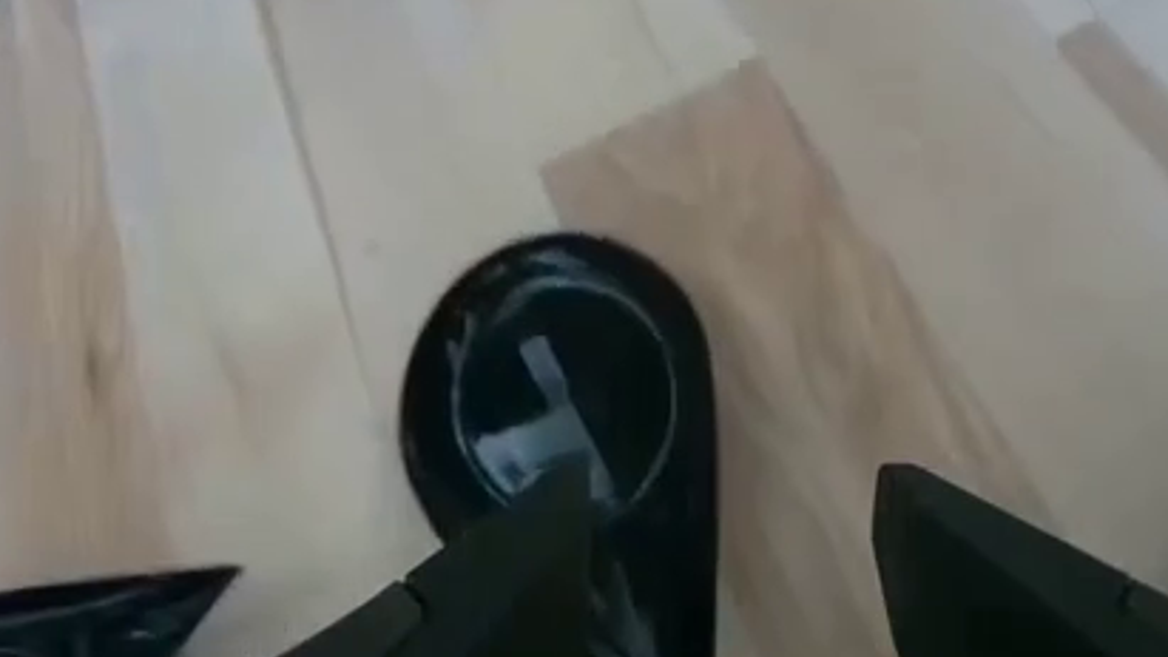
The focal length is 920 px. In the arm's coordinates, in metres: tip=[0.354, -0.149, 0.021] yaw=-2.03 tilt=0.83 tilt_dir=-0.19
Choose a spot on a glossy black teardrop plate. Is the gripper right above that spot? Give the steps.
Glossy black teardrop plate: pixel (564, 402)
Where the gripper would land: (783, 568)
Gap right in the picture ~ -0.031 m
Gap up in the picture ~ 0.025 m
Picture right, in the arm's axes = (cos(yaw), sin(yaw)) = (cos(-2.03), sin(-2.03)) = (-0.443, -0.896)
Picture up, in the arm's axes = (-sin(yaw), cos(yaw)) = (0.896, -0.443)
Move = gap right * picture right + gap up * picture up = -0.031 * (-0.443, -0.896) + 0.025 * (0.896, -0.443) = (0.036, 0.017) m
Goal = tip + move = (0.354, -0.149) + (0.036, 0.017) = (0.390, -0.132) m
Length of the move = sqrt(0.036**2 + 0.017**2) = 0.040 m
Lined up (within 0.02 m)? 0.040 >= 0.02, so no
